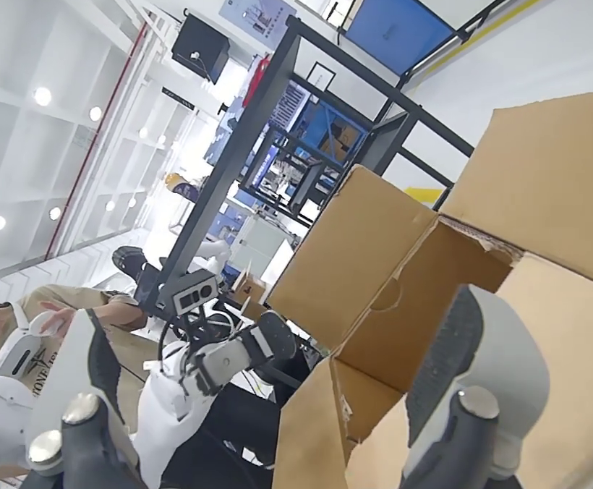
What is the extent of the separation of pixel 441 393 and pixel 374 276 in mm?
383

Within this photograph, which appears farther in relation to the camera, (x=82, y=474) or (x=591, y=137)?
(x=591, y=137)

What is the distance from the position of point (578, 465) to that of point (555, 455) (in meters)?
0.011

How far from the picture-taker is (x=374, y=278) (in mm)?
456

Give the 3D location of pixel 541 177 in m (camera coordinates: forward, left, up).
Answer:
(0.267, -0.188, 0.050)

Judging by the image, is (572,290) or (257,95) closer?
(572,290)

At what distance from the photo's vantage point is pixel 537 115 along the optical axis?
30.5cm

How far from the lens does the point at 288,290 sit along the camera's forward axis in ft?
1.588

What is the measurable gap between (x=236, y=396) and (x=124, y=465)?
1006 mm

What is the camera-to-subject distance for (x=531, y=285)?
0.225 metres

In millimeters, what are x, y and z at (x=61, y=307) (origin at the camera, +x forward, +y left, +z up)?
(940, 651, -177)

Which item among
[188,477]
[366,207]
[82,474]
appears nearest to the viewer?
[82,474]

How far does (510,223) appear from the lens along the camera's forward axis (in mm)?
280

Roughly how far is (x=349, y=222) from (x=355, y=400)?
0.215m

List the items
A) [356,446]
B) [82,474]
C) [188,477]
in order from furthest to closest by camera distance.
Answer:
1. [188,477]
2. [356,446]
3. [82,474]

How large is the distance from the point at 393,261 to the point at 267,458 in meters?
0.787

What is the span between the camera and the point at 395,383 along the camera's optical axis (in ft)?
1.582

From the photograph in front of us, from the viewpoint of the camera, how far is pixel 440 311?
1.486ft

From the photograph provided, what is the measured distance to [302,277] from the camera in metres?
0.478

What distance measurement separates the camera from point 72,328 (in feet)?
0.330

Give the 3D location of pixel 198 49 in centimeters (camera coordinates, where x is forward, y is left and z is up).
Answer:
(382.7, 105.5, 208.4)

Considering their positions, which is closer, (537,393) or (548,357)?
(537,393)

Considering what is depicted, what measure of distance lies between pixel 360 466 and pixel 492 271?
29.0cm
